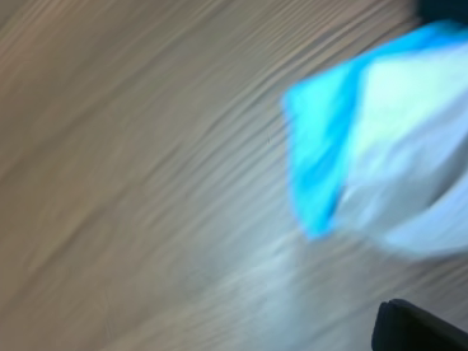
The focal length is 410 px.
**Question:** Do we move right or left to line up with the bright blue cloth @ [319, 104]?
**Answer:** The answer is right.

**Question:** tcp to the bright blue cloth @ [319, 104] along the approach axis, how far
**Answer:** Roughly 0.245 m.

